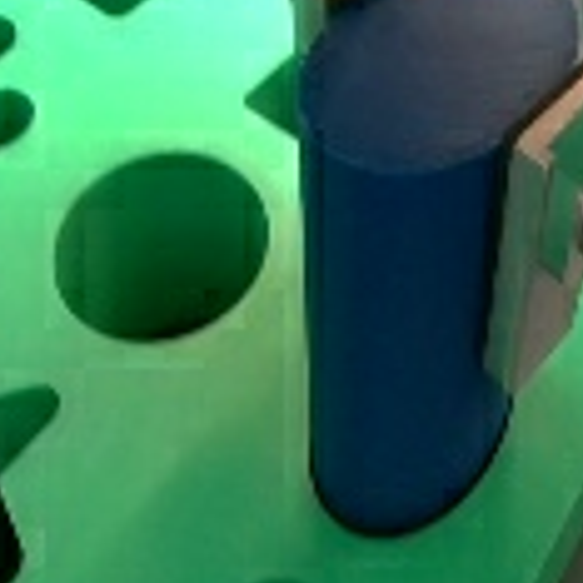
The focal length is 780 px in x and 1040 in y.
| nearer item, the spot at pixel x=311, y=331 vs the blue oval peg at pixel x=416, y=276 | the blue oval peg at pixel x=416, y=276 |
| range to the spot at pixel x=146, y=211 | 22.8cm |
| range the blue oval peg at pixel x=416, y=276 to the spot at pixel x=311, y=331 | 2.6cm |
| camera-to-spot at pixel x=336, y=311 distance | 12.8cm |
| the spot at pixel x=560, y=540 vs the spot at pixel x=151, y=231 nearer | the spot at pixel x=560, y=540 |
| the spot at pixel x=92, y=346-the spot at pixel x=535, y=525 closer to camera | the spot at pixel x=535, y=525 |
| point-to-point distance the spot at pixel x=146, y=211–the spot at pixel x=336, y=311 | 11.2cm |
